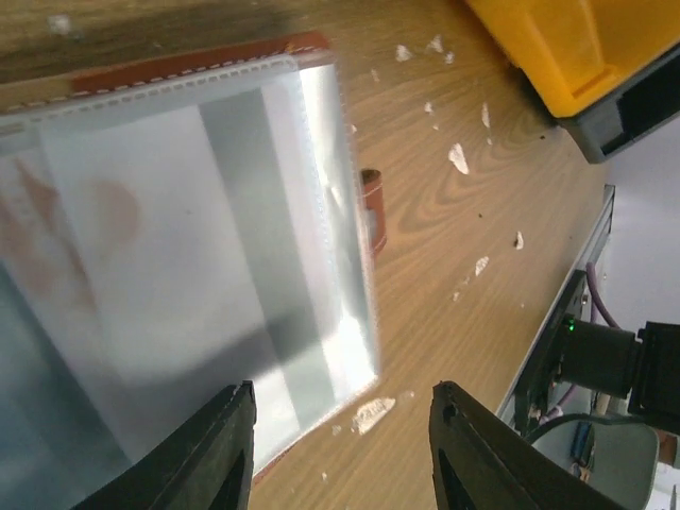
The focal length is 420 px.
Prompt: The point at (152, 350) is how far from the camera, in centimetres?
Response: 7.6 centimetres.

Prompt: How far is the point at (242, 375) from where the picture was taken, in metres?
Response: I'd estimate 0.093 metres.

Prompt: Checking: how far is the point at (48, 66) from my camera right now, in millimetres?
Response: Somewhere near 68 millimetres.

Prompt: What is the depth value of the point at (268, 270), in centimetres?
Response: The point at (268, 270) sits about 9.1 centimetres away.

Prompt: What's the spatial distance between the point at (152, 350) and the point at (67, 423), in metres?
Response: Close to 0.017 metres.

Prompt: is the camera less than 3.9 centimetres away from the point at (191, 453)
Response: no

